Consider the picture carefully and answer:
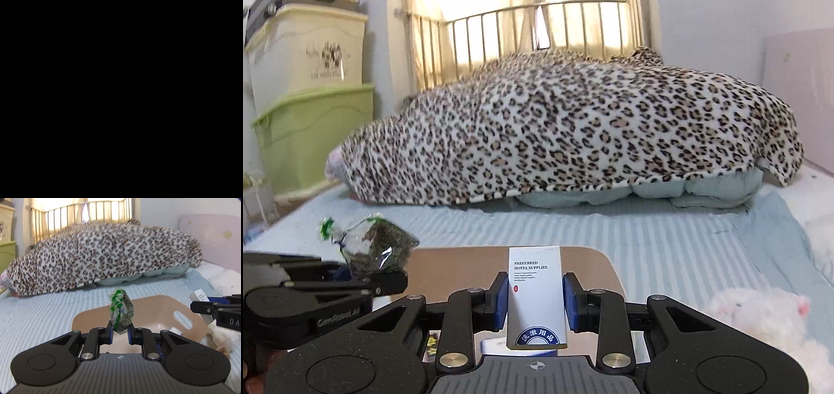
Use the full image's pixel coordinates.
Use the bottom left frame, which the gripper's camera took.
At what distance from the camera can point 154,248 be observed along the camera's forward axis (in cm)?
59.2

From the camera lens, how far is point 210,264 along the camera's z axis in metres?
0.734

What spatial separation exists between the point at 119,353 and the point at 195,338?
0.684 ft

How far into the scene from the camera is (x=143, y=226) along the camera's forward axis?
650 mm

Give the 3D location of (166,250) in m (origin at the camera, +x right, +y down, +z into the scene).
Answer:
(0.275, -0.278, 0.606)

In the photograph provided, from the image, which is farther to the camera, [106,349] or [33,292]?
[33,292]

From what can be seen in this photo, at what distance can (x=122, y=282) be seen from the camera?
2.245ft

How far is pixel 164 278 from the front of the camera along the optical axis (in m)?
0.717

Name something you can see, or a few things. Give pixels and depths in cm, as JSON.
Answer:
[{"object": "tan plastic basket", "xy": [152, 306], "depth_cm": 34.6}]

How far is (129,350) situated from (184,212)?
5.585 feet

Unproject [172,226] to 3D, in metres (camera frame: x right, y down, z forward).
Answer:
(0.684, -0.908, 1.163)

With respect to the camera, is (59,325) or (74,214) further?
(74,214)

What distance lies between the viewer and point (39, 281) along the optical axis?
53.3cm

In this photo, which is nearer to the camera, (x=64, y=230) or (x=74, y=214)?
(x=64, y=230)

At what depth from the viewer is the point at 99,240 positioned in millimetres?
538

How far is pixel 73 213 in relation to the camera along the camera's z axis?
4.372 ft

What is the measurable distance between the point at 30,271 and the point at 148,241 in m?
0.731

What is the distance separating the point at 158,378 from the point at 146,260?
628mm
